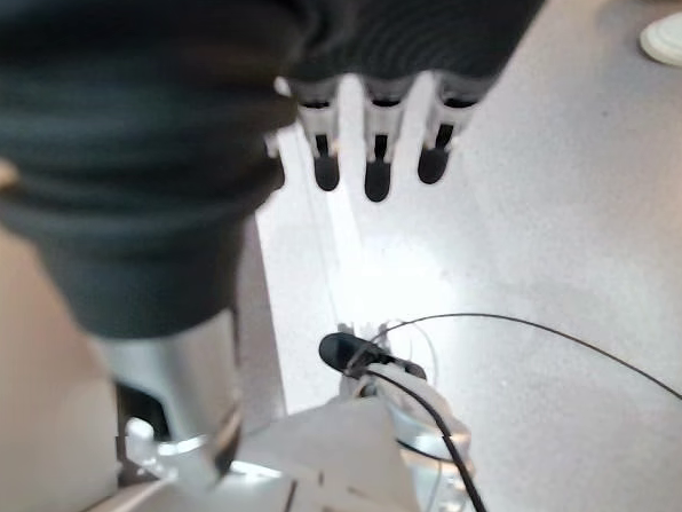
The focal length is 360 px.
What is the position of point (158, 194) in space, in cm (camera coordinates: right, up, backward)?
(-2.7, 0.9, -5.3)

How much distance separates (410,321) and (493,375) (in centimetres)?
15.9

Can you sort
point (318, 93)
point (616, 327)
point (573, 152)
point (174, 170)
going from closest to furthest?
point (174, 170) → point (318, 93) → point (616, 327) → point (573, 152)

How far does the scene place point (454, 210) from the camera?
689 millimetres

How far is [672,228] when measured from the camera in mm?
649

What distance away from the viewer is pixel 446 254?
2.187ft

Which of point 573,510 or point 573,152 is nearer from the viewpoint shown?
point 573,510

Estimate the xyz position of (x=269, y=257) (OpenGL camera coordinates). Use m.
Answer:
(-0.138, -0.003, -0.690)

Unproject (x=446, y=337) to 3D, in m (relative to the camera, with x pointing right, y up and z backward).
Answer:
(0.183, -0.141, -0.626)

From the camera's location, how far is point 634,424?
570 millimetres

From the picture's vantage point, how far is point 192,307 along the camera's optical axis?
0.213 ft

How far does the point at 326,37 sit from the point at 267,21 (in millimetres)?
18

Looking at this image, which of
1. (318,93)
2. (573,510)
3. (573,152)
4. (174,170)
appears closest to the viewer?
(174,170)

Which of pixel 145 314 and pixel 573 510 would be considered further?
pixel 573 510

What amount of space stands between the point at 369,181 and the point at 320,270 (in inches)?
19.35

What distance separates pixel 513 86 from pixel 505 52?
2.575 ft

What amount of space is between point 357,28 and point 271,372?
24.60 inches

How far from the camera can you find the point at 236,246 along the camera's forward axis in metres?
0.07

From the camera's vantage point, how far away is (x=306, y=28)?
0.06m

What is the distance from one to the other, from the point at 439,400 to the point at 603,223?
53.2 centimetres

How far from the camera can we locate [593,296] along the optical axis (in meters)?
0.63

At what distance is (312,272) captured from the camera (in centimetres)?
67.6

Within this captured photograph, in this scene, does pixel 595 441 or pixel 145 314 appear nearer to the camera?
pixel 145 314
